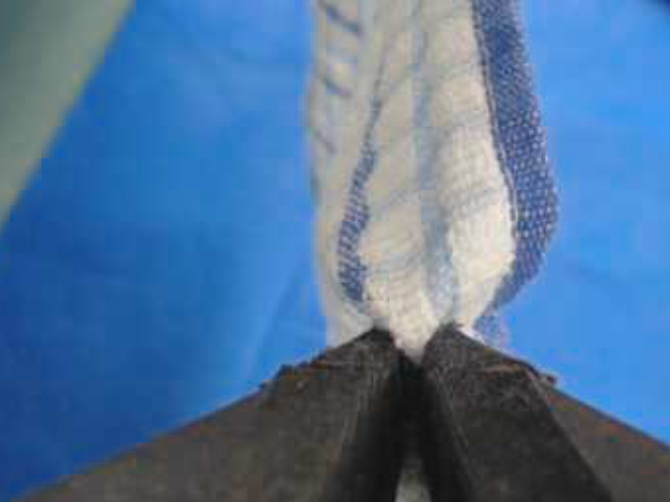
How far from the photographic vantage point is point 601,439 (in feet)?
0.36

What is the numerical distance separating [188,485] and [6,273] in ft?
1.84

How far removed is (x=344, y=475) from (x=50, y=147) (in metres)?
0.61

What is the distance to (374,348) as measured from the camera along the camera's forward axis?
150mm

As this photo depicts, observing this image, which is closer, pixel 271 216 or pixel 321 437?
pixel 321 437

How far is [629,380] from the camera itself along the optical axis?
0.60m

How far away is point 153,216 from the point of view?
667 millimetres

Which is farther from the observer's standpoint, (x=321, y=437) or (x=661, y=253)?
(x=661, y=253)

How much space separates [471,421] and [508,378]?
0.70 inches

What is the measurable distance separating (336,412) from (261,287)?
0.52m

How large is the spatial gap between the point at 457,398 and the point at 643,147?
1.954 feet

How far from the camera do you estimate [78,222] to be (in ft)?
2.18

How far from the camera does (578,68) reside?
2.400 ft

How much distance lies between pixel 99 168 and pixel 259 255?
108 mm

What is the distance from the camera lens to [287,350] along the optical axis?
608 millimetres

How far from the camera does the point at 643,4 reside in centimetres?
75.7

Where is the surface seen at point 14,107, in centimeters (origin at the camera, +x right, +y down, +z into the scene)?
(-16.7, -7.5, 66.9)

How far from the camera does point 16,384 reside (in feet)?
1.96

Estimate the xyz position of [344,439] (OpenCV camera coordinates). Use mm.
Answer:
(1, 17, 111)

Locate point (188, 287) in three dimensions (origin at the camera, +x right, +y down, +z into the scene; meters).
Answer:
(-0.073, 0.018, 0.635)
